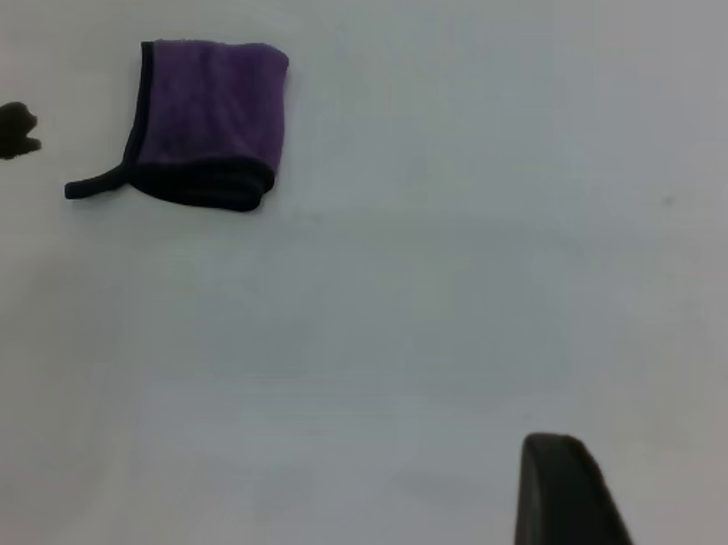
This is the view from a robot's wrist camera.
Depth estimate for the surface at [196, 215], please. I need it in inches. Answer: Maybe 21.6 inches.
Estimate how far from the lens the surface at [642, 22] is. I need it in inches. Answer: The depth is 25.0 inches.
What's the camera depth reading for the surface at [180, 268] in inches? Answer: The surface at [180, 268] sits about 20.8 inches away.
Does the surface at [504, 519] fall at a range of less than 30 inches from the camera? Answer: Yep
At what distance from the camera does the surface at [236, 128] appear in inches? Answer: Approximately 21.7 inches.
